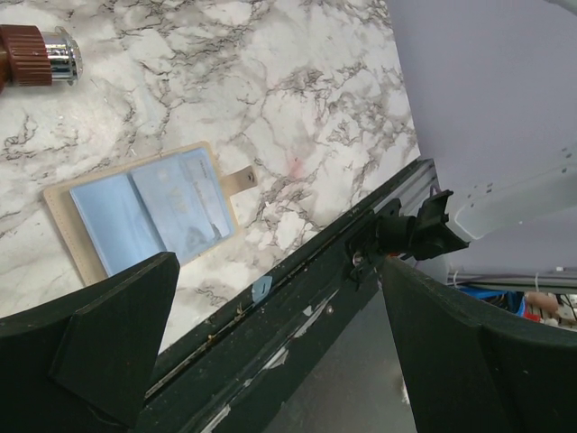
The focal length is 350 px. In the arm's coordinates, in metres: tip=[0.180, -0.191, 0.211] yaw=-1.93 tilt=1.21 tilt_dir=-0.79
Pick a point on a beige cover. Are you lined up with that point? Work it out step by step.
Beige cover: at (57, 196)
Spot straight below the gripper: (101, 267)
Gap right in the image ~ -0.036 m
Gap up in the image ~ 0.051 m
Image right, in the arm's axes = (cos(yaw), sin(yaw)) = (cos(-1.93), sin(-1.93)) = (-0.352, -0.936)
Image up, in the arm's axes = (-sin(yaw), cos(yaw)) = (0.936, -0.352)
Move = gap right * image right + gap up * image up = -0.036 * (-0.352, -0.936) + 0.051 * (0.936, -0.352) = (0.060, 0.016) m
Goal = tip + move = (0.180, -0.191) + (0.060, 0.016) = (0.240, -0.175) m
Distance to move = sqrt(0.060**2 + 0.016**2) = 0.062 m
Lined up (within 0.02 m)? 0.062 >= 0.02, so no
